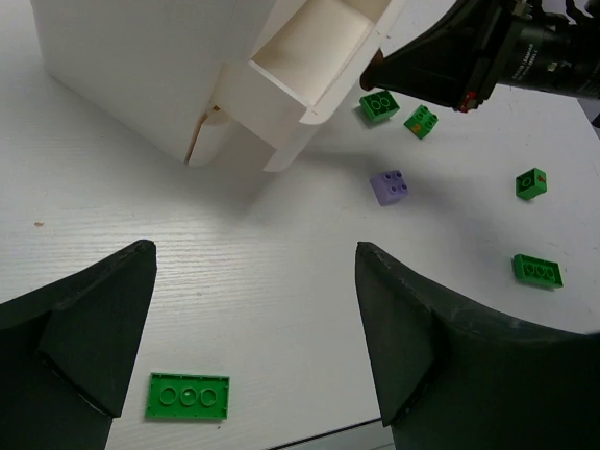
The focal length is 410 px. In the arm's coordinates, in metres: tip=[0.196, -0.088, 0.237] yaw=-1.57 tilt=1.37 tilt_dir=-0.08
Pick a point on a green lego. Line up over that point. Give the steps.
Green lego: at (177, 397)
Going straight down, the gripper lands at: (164, 340)
Gap right in the image ~ 0.015 m
Gap up in the image ~ -0.044 m
Image right, in the arm's axes = (cos(yaw), sin(yaw)) = (cos(-1.57), sin(-1.57)) = (0.001, -1.000)
Image up, in the arm's axes = (-sin(yaw), cos(yaw)) = (1.000, 0.001)
Move = gap right * image right + gap up * image up = 0.015 * (0.001, -1.000) + (-0.044) * (1.000, 0.001) = (-0.044, -0.015) m
New position = tip + move = (0.196, -0.088) + (-0.044, -0.015) = (0.152, -0.103) m
Length of the move = sqrt((-0.044)**2 + (-0.015)**2) = 0.046 m
Lined up before moving (within 0.02 m)? 0.046 >= 0.02, so no
